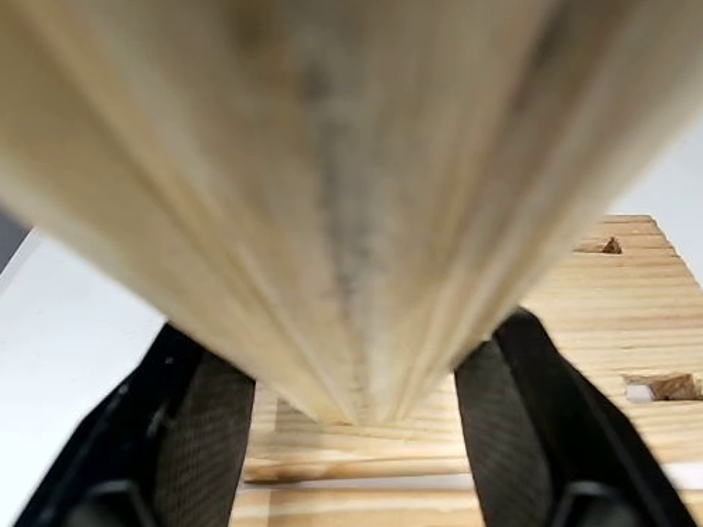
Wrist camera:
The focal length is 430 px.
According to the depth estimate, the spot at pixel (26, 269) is 9.7 inches from the camera.
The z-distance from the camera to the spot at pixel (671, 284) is 7.3 inches.
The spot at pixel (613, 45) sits 1.7 inches from the camera.
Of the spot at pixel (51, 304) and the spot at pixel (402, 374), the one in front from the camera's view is the spot at pixel (402, 374).
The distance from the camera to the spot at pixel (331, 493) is 5.9 inches.
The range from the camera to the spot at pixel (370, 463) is 5.6 inches.
